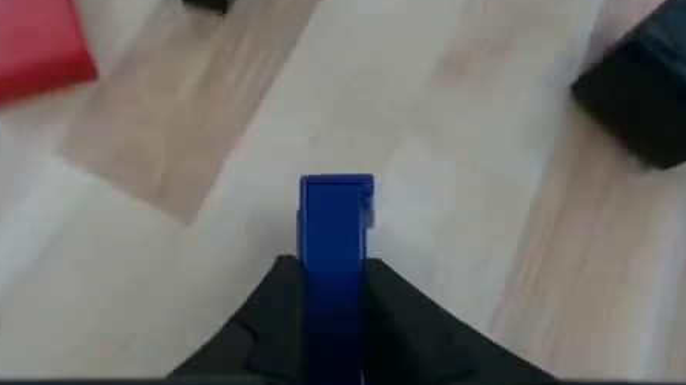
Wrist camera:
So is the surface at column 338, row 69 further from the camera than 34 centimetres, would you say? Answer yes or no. no
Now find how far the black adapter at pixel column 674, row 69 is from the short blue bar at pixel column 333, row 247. My estimate is 11 centimetres.
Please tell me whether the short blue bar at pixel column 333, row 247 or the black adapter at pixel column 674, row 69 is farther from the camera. The black adapter is farther.
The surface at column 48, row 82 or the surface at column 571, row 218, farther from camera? The surface at column 571, row 218 is deeper.
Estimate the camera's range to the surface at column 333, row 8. 17 centimetres from the camera.
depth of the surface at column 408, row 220 15 centimetres, roughly.
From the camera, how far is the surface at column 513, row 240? 15 centimetres, roughly.
